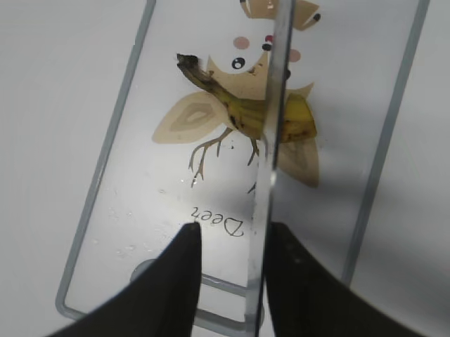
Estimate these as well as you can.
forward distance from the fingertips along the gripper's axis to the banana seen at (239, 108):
5.9 in
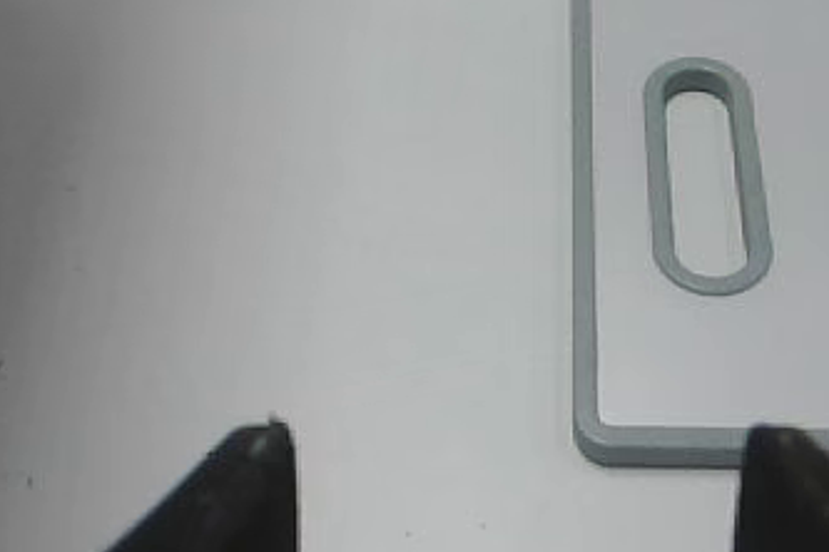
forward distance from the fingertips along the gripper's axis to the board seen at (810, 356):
9.7 in
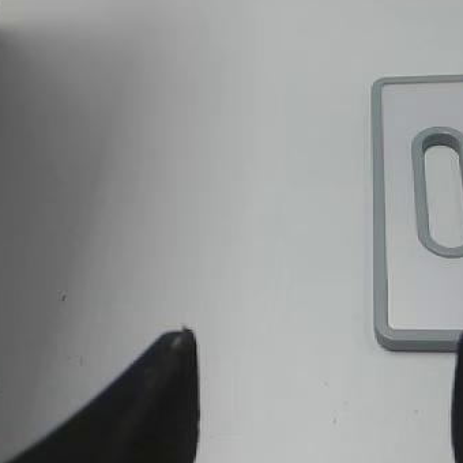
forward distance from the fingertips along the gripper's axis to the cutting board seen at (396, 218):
11.7 in
